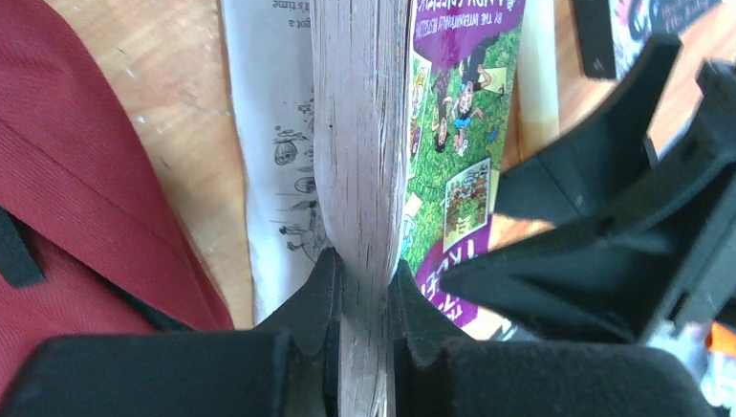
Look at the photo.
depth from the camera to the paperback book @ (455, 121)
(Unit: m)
Approx. 0.171 metres.
